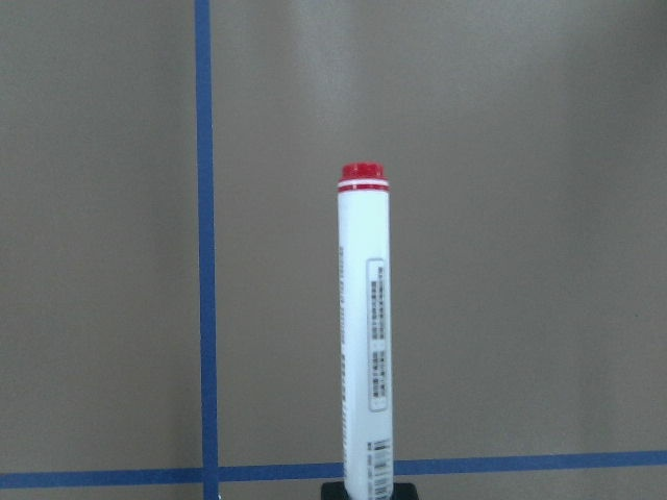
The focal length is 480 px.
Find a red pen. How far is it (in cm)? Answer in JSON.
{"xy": [365, 332], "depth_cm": 13.2}
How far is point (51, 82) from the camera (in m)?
0.316
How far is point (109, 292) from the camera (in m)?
0.318
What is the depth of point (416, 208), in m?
0.328
